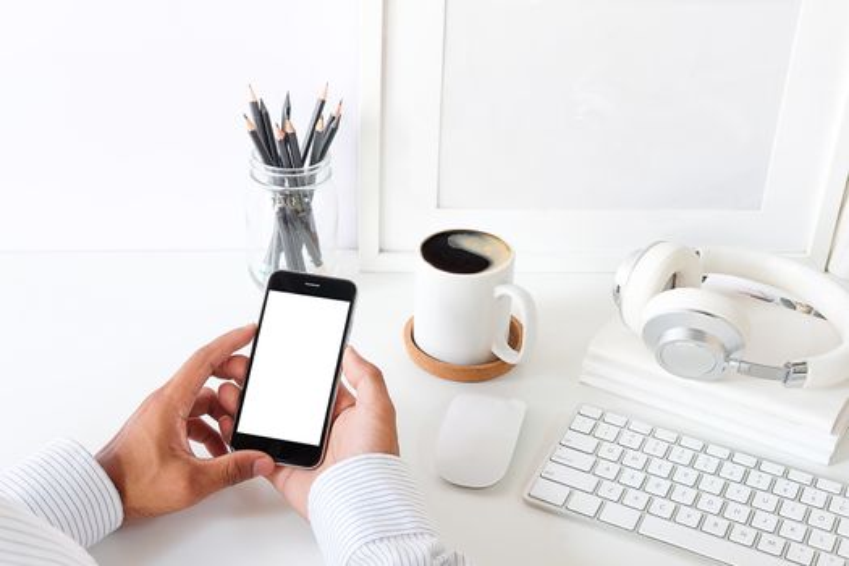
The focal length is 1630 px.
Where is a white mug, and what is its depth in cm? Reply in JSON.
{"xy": [471, 304], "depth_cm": 135.4}
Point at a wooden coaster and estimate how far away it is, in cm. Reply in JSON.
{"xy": [463, 369], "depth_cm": 137.4}
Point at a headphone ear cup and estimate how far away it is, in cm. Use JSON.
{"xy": [692, 332], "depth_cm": 130.9}
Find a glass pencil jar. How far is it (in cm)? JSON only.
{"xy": [290, 219], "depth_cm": 143.8}
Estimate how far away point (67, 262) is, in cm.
152.2
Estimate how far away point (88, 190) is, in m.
1.525
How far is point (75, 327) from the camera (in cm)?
142.4
